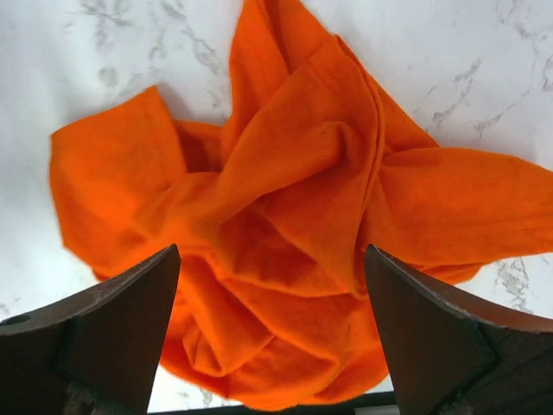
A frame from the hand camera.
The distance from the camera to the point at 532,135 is 0.206 m.
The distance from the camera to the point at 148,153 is 0.208 m.
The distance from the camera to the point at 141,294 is 0.107 m.
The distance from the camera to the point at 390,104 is 0.200 m.
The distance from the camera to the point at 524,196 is 0.183 m.
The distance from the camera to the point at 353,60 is 0.193 m.
